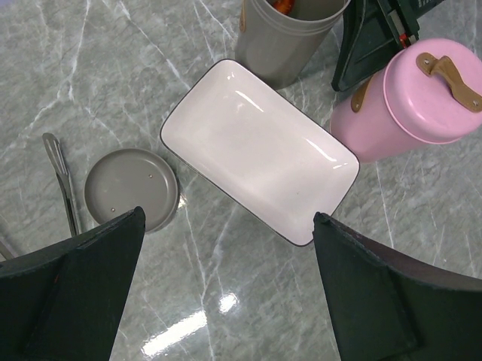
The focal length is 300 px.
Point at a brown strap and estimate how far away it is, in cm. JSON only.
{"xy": [432, 65], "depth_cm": 27.9}
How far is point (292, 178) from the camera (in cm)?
41.5
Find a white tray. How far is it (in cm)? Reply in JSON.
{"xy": [233, 128], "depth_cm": 40.9}
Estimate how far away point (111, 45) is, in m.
0.41
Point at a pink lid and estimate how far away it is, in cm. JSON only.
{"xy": [424, 108], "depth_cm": 27.8}
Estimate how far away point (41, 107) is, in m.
0.39
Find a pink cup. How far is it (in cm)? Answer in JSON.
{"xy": [409, 110], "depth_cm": 28.2}
